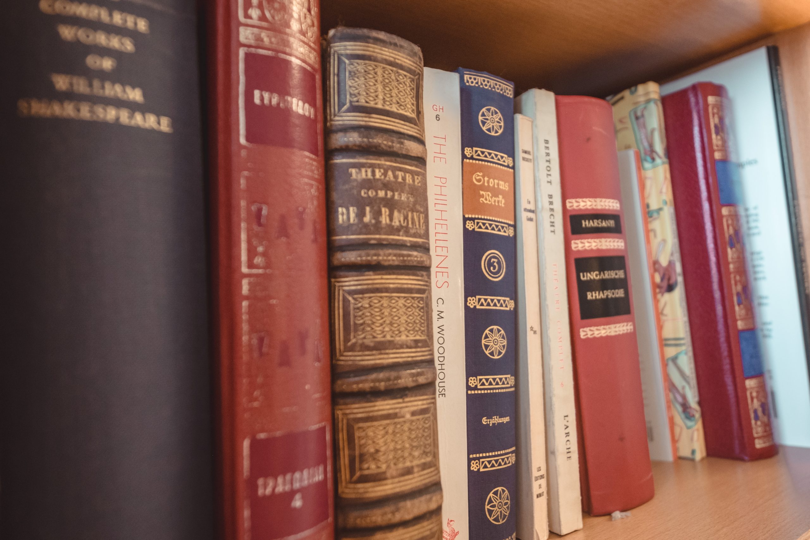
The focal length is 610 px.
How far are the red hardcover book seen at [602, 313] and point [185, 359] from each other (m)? 0.189 metres
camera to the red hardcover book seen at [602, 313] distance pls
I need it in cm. 28.9 centimetres
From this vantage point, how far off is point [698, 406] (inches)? 13.5 inches
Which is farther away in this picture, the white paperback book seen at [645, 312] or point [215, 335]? the white paperback book seen at [645, 312]
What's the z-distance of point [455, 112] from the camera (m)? 0.263 metres
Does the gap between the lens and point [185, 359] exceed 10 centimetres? yes
